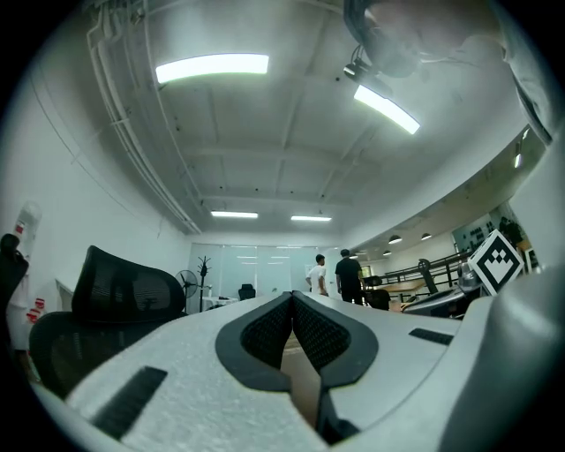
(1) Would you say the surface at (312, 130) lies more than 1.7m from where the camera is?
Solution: yes
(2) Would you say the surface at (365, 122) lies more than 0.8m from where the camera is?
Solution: yes
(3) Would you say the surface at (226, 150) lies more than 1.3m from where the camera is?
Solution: yes
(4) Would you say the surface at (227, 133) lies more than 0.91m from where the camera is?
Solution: yes
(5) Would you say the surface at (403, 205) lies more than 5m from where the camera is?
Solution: no
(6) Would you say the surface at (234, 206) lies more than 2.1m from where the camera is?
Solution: yes
